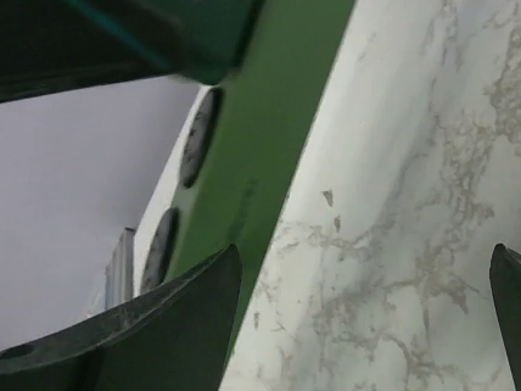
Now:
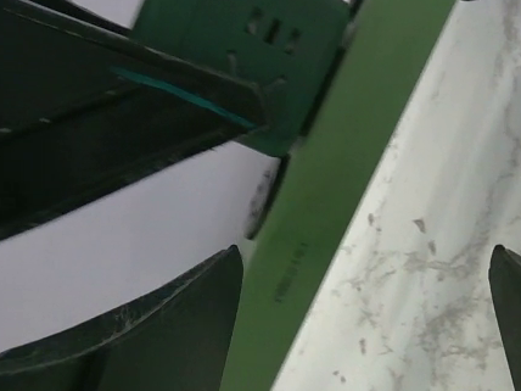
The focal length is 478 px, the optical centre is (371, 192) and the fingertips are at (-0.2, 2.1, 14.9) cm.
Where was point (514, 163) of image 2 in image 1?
[431, 143]
